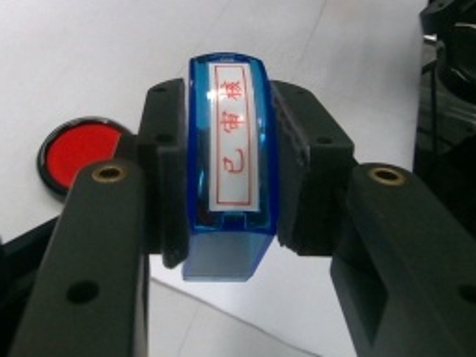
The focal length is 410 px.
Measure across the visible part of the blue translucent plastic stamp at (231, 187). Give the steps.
Physical span ≈ 6.7 cm
Edges: (229, 278), (236, 54)
Span in the image = √((236 - 229)² + (278 - 54)²) = 224 px
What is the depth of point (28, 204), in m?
0.261
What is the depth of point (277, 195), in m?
0.100
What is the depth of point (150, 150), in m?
0.085
